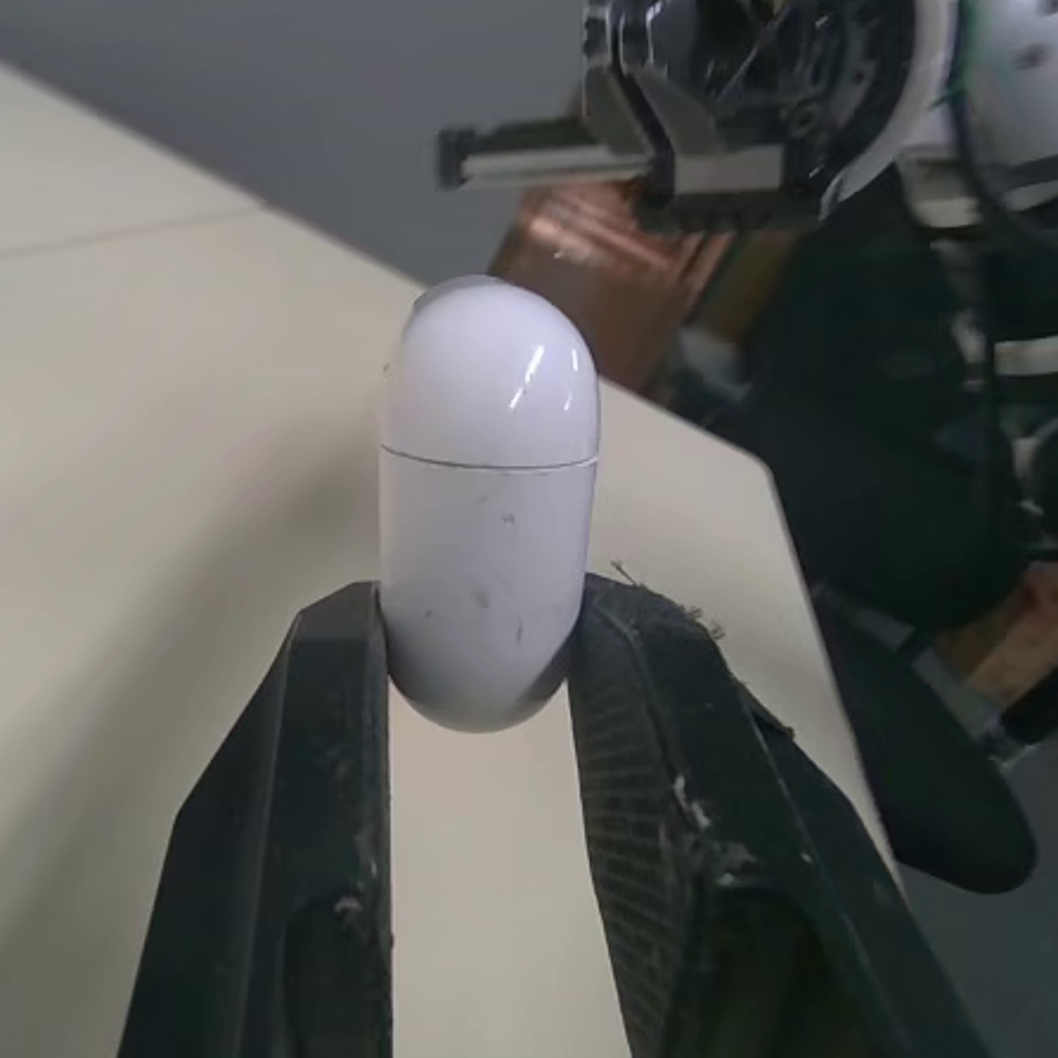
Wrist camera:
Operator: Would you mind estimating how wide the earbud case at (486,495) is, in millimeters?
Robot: 19 millimeters
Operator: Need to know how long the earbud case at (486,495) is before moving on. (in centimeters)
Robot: 4.2 centimeters
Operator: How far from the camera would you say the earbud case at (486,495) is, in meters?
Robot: 0.080 meters
